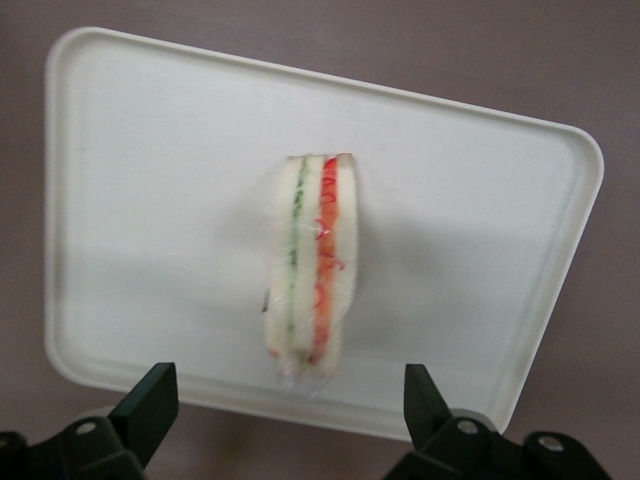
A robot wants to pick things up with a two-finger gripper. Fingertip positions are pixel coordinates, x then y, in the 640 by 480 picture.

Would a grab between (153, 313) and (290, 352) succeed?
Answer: No

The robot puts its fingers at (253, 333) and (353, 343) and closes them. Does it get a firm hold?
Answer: Yes

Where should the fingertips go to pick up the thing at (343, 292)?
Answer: [[237, 283], [386, 293]]

